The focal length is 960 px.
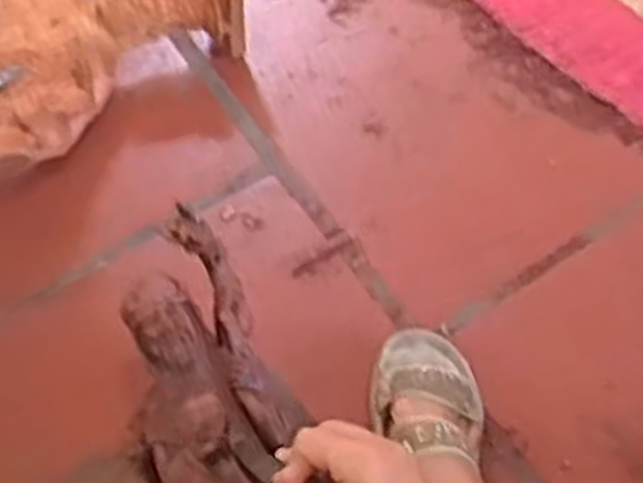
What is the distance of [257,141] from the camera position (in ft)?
3.240

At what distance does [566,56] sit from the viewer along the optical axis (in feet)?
3.274

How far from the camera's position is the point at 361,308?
2.827 ft

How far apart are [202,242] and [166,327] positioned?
0.209 ft

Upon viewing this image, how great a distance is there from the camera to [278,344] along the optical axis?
0.842 meters

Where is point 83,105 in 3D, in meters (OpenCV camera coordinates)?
(-0.232, -0.134, 0.952)

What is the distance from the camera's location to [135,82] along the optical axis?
103.4 centimetres

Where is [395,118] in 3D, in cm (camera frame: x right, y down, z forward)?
(7.7, -12.7, 98.4)

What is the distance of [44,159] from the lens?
93.2 cm

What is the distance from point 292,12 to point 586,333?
1.612ft

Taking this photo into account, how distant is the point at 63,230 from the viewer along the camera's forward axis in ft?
2.962

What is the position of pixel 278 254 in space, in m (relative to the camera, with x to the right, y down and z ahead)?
(-0.038, 0.012, 0.898)

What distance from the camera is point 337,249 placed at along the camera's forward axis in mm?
902

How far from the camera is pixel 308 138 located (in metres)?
0.985
